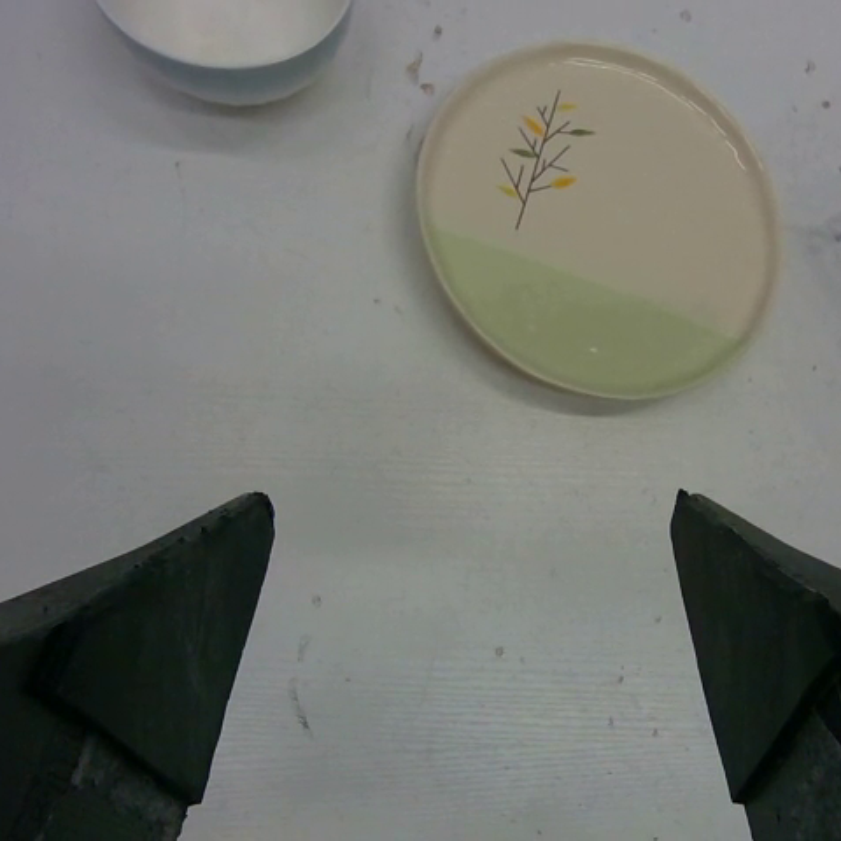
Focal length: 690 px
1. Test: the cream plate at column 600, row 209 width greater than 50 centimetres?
no
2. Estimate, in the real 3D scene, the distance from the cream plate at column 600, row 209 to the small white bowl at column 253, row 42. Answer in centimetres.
21.0
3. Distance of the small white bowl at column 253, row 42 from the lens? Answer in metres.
0.369
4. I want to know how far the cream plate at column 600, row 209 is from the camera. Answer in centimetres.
38.3
